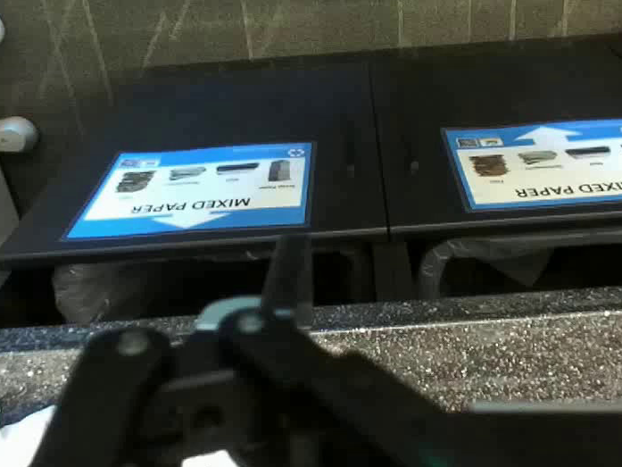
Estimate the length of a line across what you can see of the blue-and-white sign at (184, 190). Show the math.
Actual size ~ 27.9 cm
Opposite edges: (93, 196), (308, 182)
Apparent size = sqrt((308 - 93)**2 + (196 - 182)**2) = 215 px
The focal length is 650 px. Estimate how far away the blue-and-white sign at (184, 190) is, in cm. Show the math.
Depth = focal length * actual size / apparent size = 650 * 27.9 / 215 = 84.3 cm
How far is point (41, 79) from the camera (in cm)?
134.8
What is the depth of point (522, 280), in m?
0.790
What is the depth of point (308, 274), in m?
0.140
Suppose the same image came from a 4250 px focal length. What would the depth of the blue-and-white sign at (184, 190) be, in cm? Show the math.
Depth = focal length * actual size / apparent size = 4250 * 27.9 / 215 = 551.5 cm
